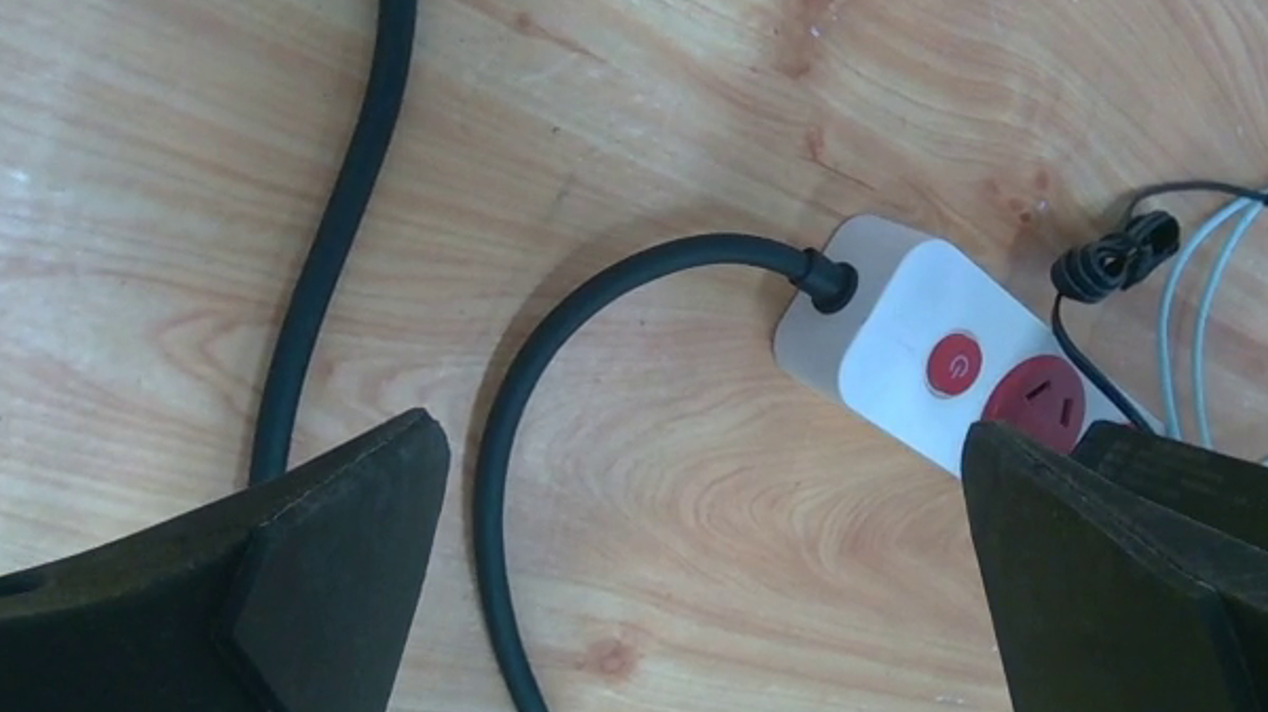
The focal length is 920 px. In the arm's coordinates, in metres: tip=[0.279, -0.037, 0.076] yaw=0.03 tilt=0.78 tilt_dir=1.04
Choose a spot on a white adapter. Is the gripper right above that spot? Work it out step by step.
White adapter: at (933, 356)
Where the gripper would land: (583, 337)
Gap right in the picture ≈ 0.081 m
Gap up in the picture ≈ -0.007 m
Picture right, in the arm's axes = (cos(yaw), sin(yaw)) = (cos(0.03), sin(0.03)) = (1.000, 0.030)
Picture up, in the arm's axes = (-sin(yaw), cos(yaw)) = (-0.030, 1.000)
Move = gap right · picture right + gap up · picture up = 0.081 · (1.000, 0.030) + (-0.007) · (-0.030, 1.000) = (0.081, -0.005) m
New position = tip + move = (0.279, -0.037) + (0.081, -0.005) = (0.360, -0.042) m
Distance to move = √(0.081² + (-0.005)²) = 0.081 m
Lined up (within 0.02 m)? 0.081 ≥ 0.02, so no
